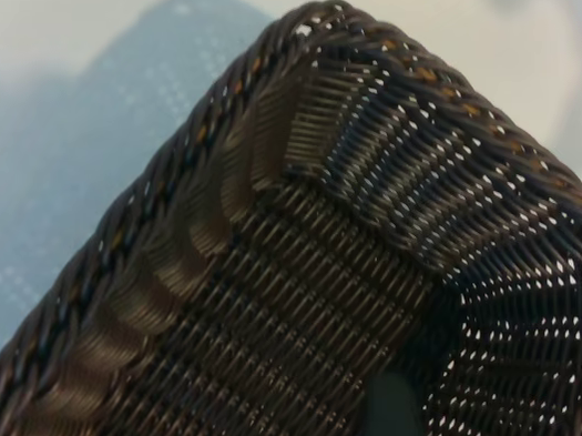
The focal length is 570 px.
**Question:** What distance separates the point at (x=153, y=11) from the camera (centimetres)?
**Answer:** 32.3 cm

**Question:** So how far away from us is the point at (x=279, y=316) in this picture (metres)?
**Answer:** 0.309 m

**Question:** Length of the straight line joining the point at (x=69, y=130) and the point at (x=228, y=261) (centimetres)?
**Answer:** 11.3 cm

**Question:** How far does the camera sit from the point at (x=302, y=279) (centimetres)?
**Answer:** 31.2 cm

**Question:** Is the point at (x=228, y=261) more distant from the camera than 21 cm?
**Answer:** Yep

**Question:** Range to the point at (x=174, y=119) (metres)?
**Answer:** 0.324 m

